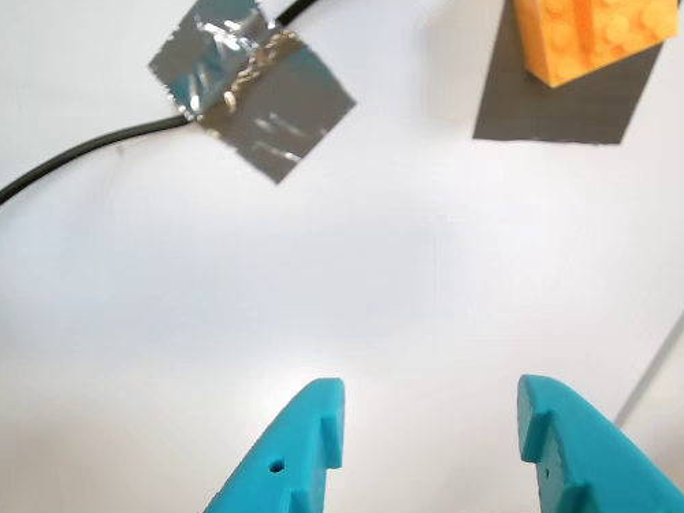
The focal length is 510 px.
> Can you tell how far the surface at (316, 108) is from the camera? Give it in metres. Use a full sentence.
The estimated depth of the surface at (316, 108) from the camera is 0.143 m.
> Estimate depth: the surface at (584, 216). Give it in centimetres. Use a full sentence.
The surface at (584, 216) has a depth from the camera of 16.9 cm.
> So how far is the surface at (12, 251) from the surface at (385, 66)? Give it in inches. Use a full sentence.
The vector from the surface at (12, 251) to the surface at (385, 66) has a length of 4.9 in.
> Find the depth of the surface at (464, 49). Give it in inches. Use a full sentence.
Along the camera's viewing axis, the surface at (464, 49) is 5.4 in out.
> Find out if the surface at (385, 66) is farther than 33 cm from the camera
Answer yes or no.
no
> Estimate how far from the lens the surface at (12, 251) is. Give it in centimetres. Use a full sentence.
The surface at (12, 251) lies at roughly 16.2 cm from the camera.
